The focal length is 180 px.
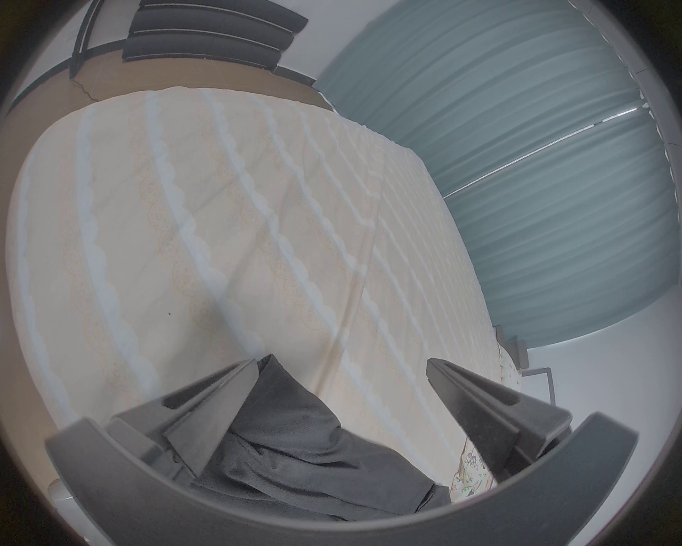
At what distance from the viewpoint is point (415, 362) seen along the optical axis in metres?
0.271

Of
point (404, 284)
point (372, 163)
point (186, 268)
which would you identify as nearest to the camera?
point (186, 268)

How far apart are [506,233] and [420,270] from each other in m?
1.339

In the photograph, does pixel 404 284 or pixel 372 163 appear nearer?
pixel 404 284

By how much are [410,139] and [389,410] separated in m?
1.660

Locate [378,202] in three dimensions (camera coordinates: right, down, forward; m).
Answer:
(0.072, -0.133, 0.333)

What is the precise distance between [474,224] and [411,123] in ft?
3.042

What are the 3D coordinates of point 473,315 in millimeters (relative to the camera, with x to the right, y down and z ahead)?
(575, 184, 675)

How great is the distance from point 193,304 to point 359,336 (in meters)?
0.170

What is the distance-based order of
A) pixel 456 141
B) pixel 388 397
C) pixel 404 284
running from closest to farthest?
pixel 388 397 → pixel 404 284 → pixel 456 141

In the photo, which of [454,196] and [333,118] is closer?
[333,118]

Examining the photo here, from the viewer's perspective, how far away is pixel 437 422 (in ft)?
0.898

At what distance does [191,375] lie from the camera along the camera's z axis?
9.5 cm

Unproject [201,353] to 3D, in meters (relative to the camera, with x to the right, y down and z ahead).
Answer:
(-0.097, 0.057, 0.104)

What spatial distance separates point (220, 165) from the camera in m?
0.150

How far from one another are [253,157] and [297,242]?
4.56 inches

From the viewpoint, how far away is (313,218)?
0.217 metres

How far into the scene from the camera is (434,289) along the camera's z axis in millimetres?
406

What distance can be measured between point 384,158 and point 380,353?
0.500 m

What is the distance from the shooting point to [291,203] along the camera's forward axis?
200 millimetres

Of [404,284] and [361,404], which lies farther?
[404,284]

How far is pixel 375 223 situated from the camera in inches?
11.68

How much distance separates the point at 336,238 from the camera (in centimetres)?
23.2
